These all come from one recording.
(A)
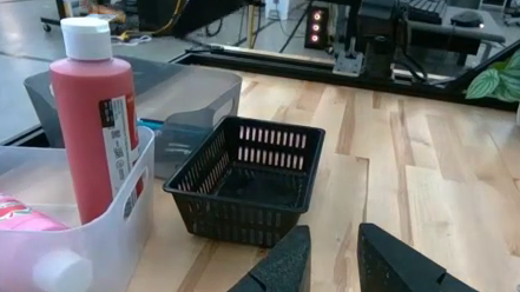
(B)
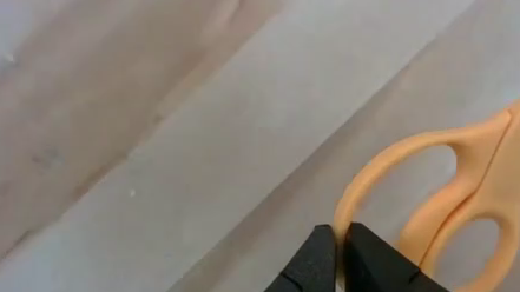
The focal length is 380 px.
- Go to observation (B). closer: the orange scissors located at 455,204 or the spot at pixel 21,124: The orange scissors located at 455,204.
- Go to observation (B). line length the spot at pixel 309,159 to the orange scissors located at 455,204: 5.3 cm.
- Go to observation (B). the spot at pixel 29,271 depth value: 13.7 cm.
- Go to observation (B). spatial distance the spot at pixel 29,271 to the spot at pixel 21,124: 5.1 cm.
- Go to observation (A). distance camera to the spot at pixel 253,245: 32.0 cm.
